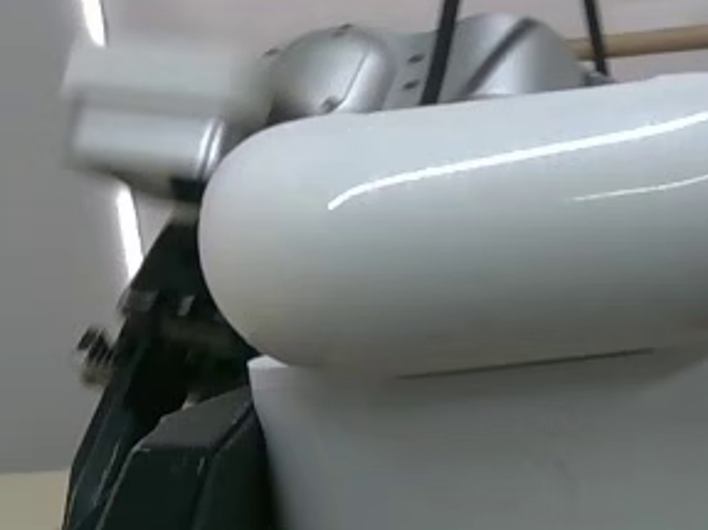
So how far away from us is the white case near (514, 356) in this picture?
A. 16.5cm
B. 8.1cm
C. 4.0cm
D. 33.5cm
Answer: B
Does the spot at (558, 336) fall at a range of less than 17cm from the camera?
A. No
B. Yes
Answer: B
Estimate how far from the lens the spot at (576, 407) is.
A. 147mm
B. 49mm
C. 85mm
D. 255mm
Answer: C
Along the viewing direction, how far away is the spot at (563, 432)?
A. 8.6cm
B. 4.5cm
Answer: A
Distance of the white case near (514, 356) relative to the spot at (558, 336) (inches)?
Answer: 0.2in
